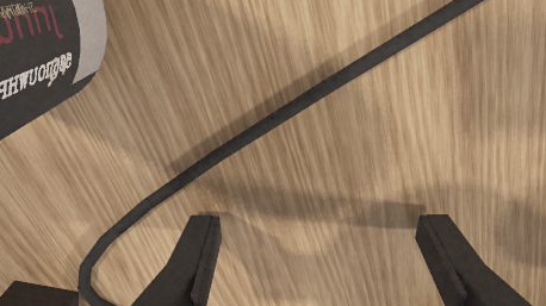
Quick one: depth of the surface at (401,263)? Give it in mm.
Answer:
136 mm
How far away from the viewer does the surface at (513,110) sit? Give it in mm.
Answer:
105 mm
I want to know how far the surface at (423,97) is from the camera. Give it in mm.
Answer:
105 mm
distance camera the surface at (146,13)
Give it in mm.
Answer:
96 mm
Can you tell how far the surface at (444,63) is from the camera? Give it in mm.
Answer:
100 mm
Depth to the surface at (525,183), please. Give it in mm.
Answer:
118 mm
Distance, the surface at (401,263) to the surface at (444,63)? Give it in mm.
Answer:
77 mm
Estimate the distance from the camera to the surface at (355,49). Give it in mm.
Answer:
99 mm
